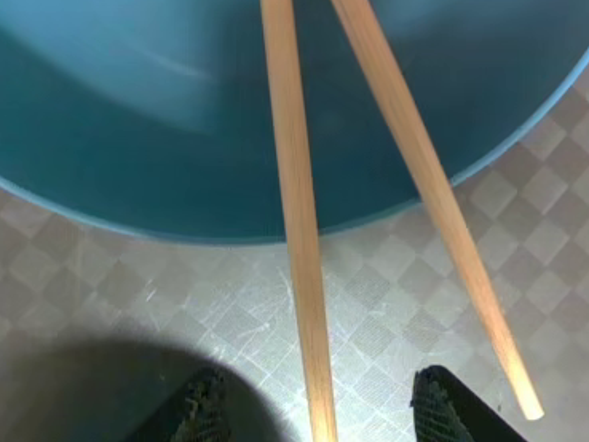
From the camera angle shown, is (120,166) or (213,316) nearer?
(120,166)

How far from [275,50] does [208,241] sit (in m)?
0.046

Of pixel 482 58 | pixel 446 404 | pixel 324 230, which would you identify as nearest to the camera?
pixel 446 404

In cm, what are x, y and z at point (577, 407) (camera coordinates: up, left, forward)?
(-6.6, -10.0, 18.0)

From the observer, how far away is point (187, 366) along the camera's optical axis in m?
0.174

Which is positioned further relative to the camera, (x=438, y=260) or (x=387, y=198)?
(x=438, y=260)

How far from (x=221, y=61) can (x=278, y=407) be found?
0.115 metres

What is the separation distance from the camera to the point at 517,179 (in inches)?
6.65

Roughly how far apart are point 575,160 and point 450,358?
3.10 inches

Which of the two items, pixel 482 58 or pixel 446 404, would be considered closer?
pixel 446 404

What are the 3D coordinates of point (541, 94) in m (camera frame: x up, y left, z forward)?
(0.030, -0.058, 0.118)

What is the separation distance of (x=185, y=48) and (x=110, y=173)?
0.163 ft

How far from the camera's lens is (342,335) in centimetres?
17.4

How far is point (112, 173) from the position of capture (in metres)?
0.134

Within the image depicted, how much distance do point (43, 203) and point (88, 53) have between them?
6.2 centimetres

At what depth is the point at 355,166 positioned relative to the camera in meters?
0.141

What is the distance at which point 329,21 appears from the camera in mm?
159

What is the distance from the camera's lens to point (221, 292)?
0.171m

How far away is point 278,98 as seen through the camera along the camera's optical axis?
0.117 m

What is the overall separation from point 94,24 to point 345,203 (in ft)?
0.313

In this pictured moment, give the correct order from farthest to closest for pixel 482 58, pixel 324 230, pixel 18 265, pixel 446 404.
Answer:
pixel 18 265 → pixel 482 58 → pixel 324 230 → pixel 446 404

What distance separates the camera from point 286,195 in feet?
0.378

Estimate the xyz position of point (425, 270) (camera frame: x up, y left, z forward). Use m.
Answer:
(-0.016, -0.044, 0.172)
